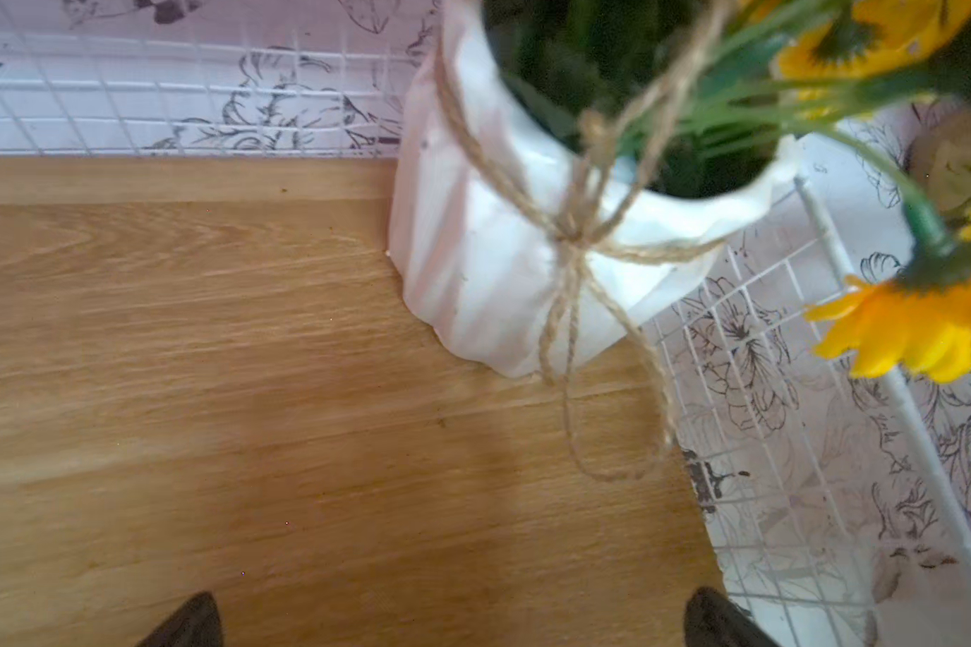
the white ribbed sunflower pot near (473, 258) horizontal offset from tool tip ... Right: 0.4 cm.
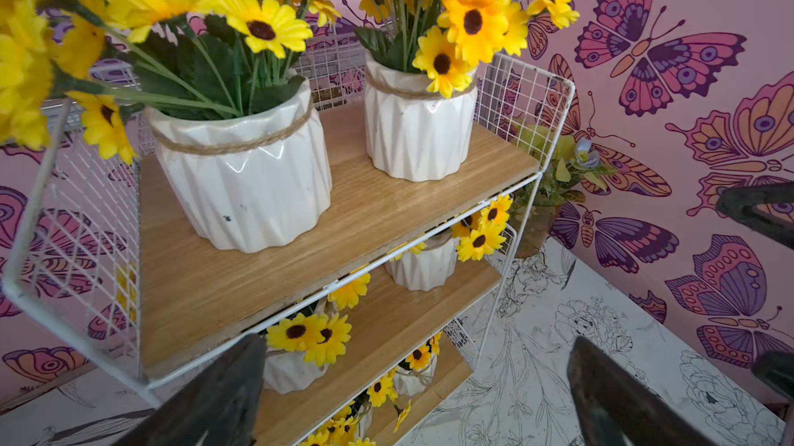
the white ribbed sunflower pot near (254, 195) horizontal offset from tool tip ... Left: 8.9 cm.
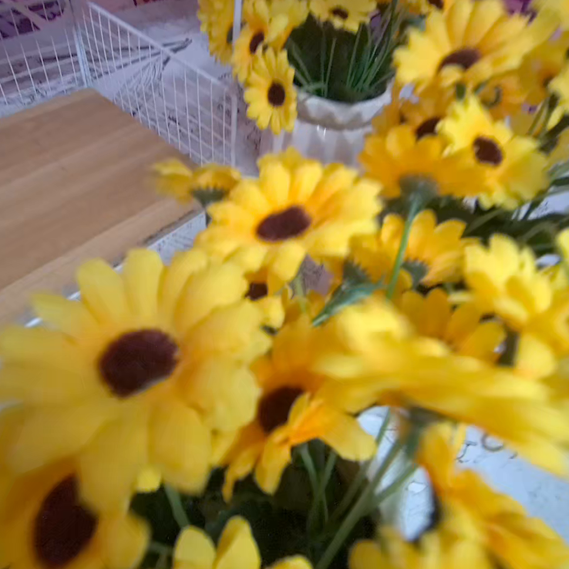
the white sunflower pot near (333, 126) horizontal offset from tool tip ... Right: 5.4 cm.
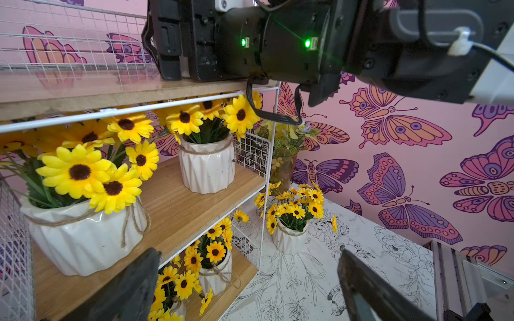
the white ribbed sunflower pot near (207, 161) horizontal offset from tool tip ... Left: 5.9 cm.
